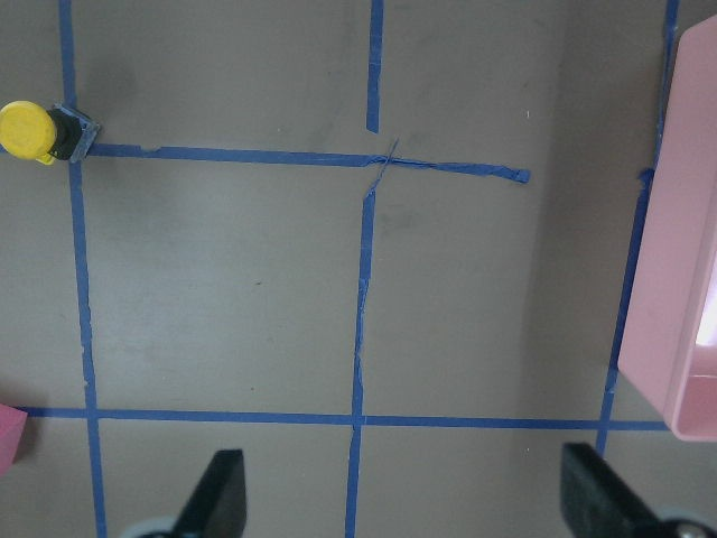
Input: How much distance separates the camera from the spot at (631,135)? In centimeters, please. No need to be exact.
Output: 43 centimeters
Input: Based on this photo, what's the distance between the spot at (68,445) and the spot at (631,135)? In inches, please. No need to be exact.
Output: 22 inches
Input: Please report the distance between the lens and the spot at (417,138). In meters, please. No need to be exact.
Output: 0.43 meters
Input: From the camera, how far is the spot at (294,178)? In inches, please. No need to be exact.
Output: 17 inches
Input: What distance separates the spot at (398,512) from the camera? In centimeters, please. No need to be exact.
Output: 51 centimeters
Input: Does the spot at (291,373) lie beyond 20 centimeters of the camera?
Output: Yep
